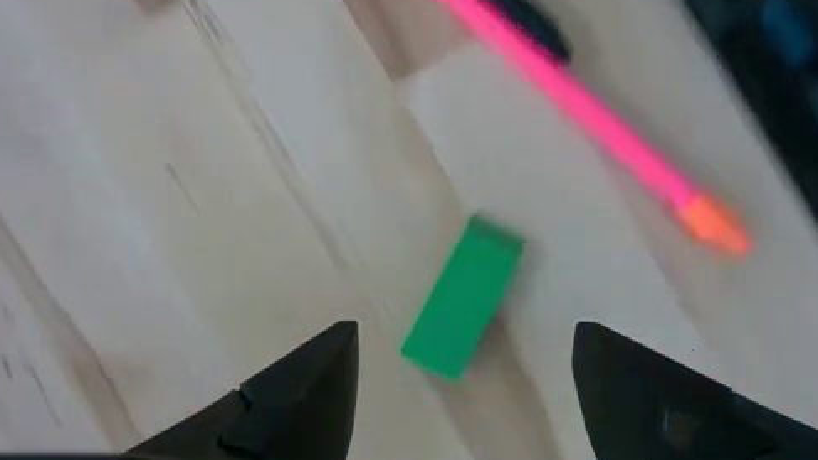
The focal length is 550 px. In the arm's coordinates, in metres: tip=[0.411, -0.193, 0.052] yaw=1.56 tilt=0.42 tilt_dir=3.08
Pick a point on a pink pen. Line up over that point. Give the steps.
Pink pen: pixel (701, 214)
Going straight down, the gripper lands at: (456, 330)
Gap right in the picture ~ 0.079 m
Gap up in the picture ~ 0.037 m
Picture right, in the arm's axes = (cos(yaw), sin(yaw)) = (cos(1.56), sin(1.56)) = (0.011, 1.000)
Picture up, in the arm's axes = (-sin(yaw), cos(yaw)) = (-1.000, 0.011)
Move = gap right * picture right + gap up * picture up = 0.079 * (0.011, 1.000) + 0.037 * (-1.000, 0.011) = (-0.036, 0.079) m
Goal = tip + move = (0.411, -0.193) + (-0.036, 0.079) = (0.375, -0.114) m
Distance to move = sqrt((-0.036)**2 + 0.079**2) = 0.087 m
Lined up to begin with (within 0.02 m)? 0.087 >= 0.02, so no
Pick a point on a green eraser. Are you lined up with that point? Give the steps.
Green eraser: pixel (462, 303)
Going straight down, the gripper lands at: (456, 330)
Gap right in the picture ~ 0.002 m
Gap up in the picture ~ 0.009 m
Picture right, in the arm's axes = (cos(yaw), sin(yaw)) = (cos(1.56), sin(1.56)) = (0.011, 1.000)
Picture up, in the arm's axes = (-sin(yaw), cos(yaw)) = (-1.000, 0.011)
Move = gap right * picture right + gap up * picture up = 0.002 * (0.011, 1.000) + 0.009 * (-1.000, 0.011) = (-0.009, 0.002) m
Goal = tip + move = (0.411, -0.193) + (-0.009, 0.002) = (0.402, -0.191) m
Distance to move = sqrt((-0.009)**2 + 0.002**2) = 0.009 m
Lined up (within 0.02 m)? 0.009 < 0.02, so yes
